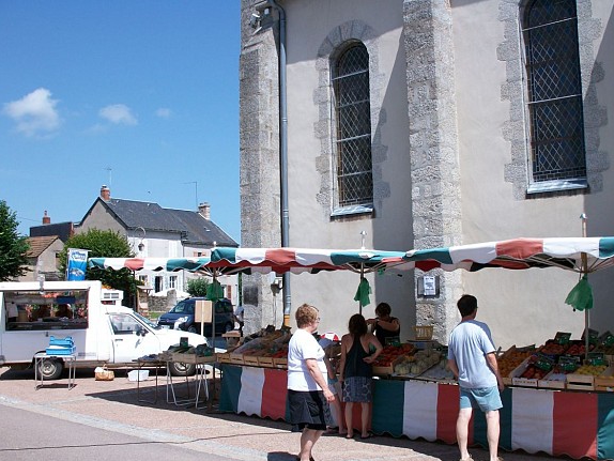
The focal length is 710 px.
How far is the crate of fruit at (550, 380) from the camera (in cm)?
745.3
